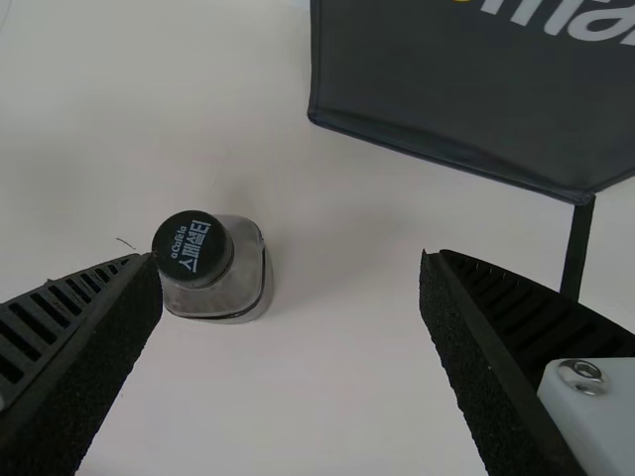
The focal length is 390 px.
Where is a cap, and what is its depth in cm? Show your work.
Pixel: (192, 245)
Opposite edges: (181, 212), (205, 283)
Span in pixels = √((205 - 181)² + (283 - 212)²) = 75 px
Physical span ≈ 4.0 cm
Distance from the camera = focal length · physical span / span in pixels = 390 · 4.0 / 75 = 20.8 cm
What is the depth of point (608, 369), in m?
0.06
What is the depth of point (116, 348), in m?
0.09
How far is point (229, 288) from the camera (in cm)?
22.4
